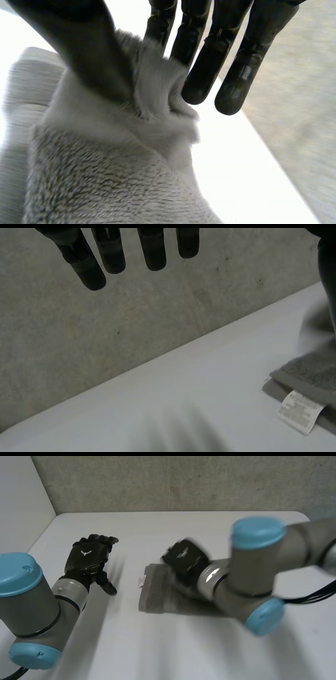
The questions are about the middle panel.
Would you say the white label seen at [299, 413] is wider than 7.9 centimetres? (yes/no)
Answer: No
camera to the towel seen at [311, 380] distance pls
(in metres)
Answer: 0.293
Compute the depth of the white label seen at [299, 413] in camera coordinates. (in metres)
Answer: 0.273
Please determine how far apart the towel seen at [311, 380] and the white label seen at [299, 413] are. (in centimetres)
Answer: 4.4
